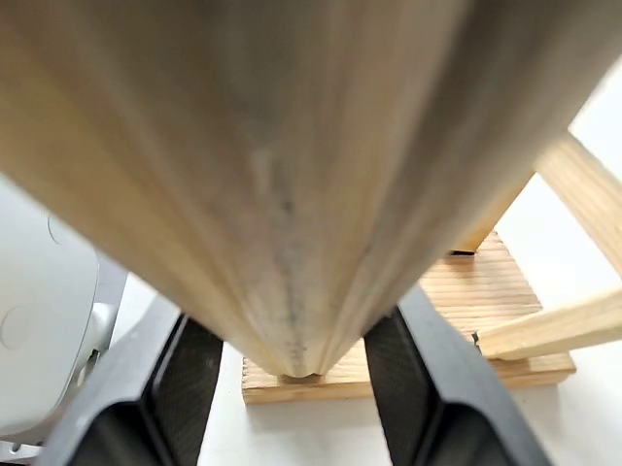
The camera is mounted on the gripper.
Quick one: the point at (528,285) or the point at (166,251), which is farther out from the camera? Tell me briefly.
I think the point at (528,285).

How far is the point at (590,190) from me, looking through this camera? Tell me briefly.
The camera is 15.3 centimetres from the point at (590,190).

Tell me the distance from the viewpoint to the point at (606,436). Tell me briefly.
Maybe 19.7 centimetres.

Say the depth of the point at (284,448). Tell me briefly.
Roughly 19.4 centimetres.

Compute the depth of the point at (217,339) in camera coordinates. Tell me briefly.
Depth: 8.3 centimetres.

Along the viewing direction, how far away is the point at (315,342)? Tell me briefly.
The depth is 8.0 centimetres.

